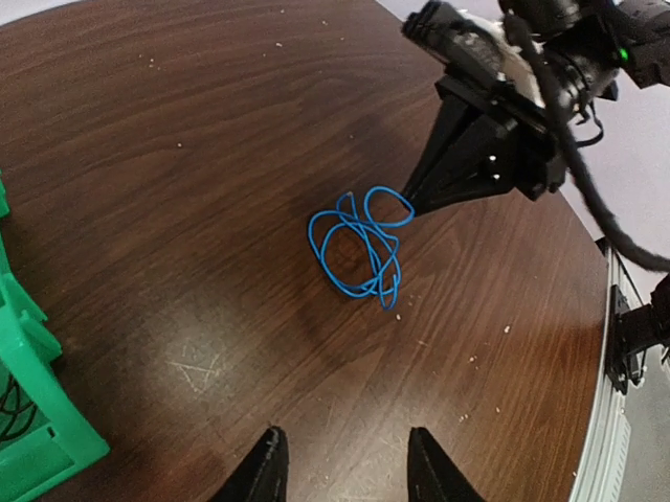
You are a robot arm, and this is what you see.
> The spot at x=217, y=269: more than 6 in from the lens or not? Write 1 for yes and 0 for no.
1
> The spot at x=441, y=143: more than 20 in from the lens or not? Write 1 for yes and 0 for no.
0
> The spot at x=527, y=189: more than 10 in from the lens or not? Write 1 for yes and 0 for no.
0
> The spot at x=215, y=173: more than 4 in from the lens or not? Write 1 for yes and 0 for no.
1
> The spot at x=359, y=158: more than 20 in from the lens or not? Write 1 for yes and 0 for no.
0
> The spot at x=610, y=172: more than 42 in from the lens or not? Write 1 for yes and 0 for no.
0
